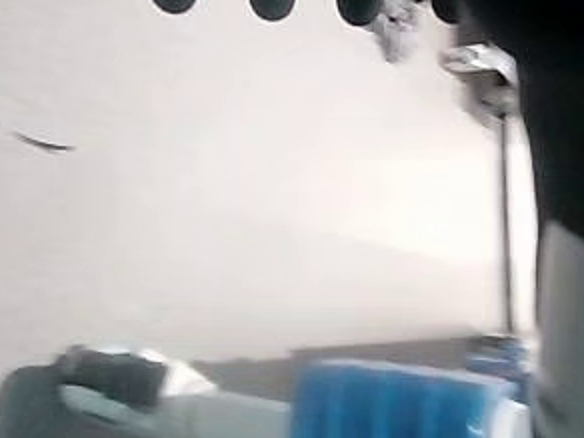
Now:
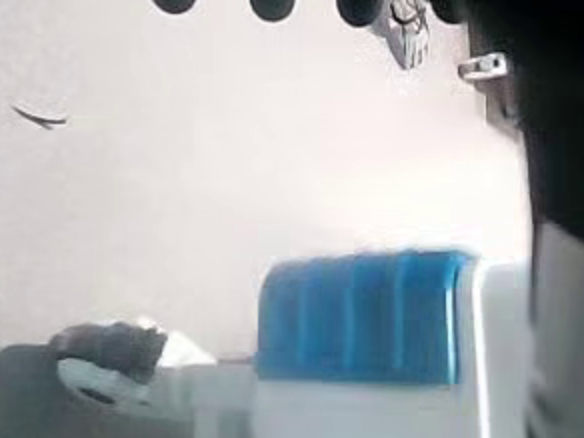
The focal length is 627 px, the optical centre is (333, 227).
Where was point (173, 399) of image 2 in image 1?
[174, 425]
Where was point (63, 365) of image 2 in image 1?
[67, 390]
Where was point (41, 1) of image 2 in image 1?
[44, 18]
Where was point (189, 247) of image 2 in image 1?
[187, 261]
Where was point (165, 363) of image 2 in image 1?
[167, 391]
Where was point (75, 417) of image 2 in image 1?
[77, 433]
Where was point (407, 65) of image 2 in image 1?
[401, 58]
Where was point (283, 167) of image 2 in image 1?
[278, 173]
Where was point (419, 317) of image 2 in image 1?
out of view
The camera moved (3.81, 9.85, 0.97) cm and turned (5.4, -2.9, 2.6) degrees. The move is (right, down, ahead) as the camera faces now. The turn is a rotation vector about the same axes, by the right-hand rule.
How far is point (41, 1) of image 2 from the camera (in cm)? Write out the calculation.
Match in image 1: (44, 18)
Lens distortion: small
With the camera's turn undone = (44, 18) rotated by (-5.4, 2.9, -2.6) degrees = (81, 97)
Parallax in y = 97 - 1 = 96 px
Pixels from centre = 97 - 227 = -130 px
Depth = (focal length * move down - pixels from centre * move ahead) / parallax = (627 * 9.85 - (-130) * 0.97) / 96 = (6175.95 - (-126.1)) / 96 = 6302.05 / 96 = 65.6 cm
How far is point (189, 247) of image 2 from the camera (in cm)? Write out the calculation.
Match in image 1: (187, 261)
Lens distortion: small
With the camera's turn undone = (187, 261) rotated by (-5.4, 2.9, -2.6) degrees = (222, 326)
Parallax in y = 326 - 247 = 79 px
Pixels from centre = 326 - 227 = 99 px
Depth = (focal length * move down - pixels from centre * move ahead) / parallax = (627 * 9.85 - 99 * 0.97) / 79 = (6175.95 - 96.03) / 79 = 6079.92 / 79 = 77.0 cm
